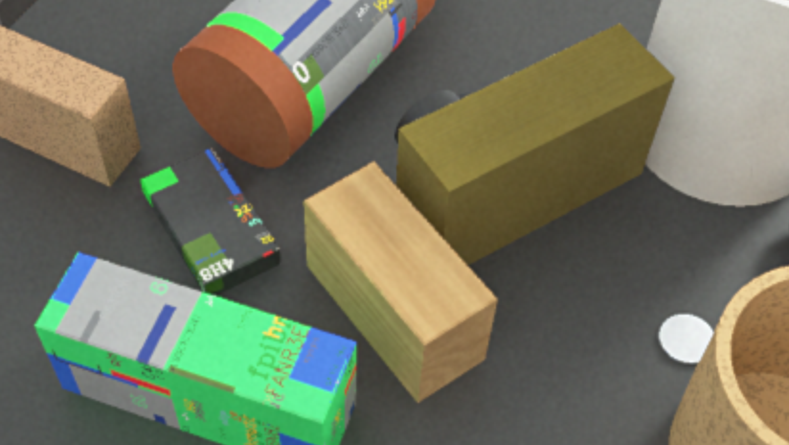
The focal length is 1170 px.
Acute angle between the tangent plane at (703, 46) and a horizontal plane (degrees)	90 deg
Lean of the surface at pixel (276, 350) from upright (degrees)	90 deg
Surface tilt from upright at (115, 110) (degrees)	0 deg
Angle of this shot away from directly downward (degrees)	35 deg
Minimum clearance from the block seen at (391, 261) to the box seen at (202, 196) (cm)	1.0cm
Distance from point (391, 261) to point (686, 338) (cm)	12.2cm
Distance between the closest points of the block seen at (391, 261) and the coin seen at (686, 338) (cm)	6.8cm
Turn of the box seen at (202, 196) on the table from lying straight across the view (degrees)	58 deg
